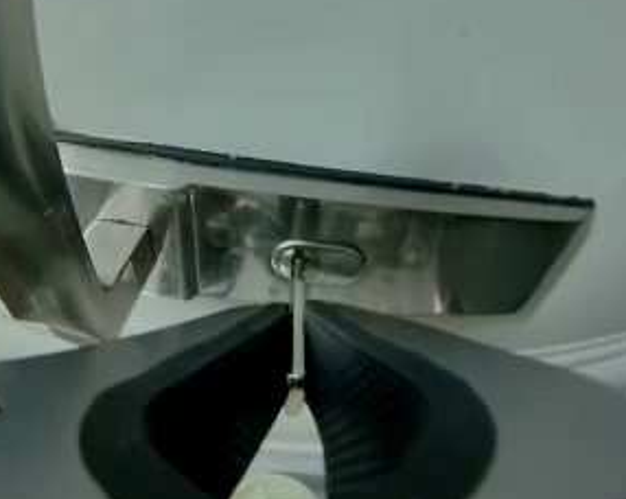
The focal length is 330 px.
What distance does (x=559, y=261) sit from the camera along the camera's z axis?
159 millimetres

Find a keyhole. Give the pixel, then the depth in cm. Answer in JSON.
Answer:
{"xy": [316, 259], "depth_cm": 14.4}

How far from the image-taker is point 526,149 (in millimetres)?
115

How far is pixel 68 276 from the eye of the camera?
0.09 metres

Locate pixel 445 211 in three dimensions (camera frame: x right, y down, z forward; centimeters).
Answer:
(5.1, -1.3, 12.3)

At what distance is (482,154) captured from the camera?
116 millimetres

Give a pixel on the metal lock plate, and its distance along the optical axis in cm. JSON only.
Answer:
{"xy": [462, 250], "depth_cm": 14.1}

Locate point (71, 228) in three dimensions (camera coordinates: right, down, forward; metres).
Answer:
(-0.068, -0.002, 0.082)

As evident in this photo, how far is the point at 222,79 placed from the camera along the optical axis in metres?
0.10

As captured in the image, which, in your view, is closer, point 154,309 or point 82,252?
point 82,252

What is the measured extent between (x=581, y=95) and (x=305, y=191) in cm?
11.4

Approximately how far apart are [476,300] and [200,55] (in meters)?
0.17

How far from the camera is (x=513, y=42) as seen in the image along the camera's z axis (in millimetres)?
86

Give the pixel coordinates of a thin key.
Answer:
(298,327)

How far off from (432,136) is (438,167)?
0.53 inches

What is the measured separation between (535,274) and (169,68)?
0.630ft

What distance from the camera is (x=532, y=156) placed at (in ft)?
0.38

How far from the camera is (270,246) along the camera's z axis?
14.0 cm

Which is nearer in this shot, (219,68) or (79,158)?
(219,68)

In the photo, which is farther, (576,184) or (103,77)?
(576,184)
